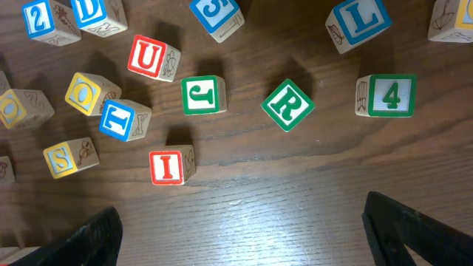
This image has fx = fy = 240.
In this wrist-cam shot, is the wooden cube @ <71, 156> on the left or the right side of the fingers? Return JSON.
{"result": "left"}
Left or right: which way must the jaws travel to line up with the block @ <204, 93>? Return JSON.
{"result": "left"}
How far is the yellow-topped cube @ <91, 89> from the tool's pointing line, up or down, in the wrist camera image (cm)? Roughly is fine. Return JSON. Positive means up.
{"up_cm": 2}
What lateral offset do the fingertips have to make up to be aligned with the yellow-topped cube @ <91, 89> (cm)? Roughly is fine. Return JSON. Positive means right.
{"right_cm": -13}
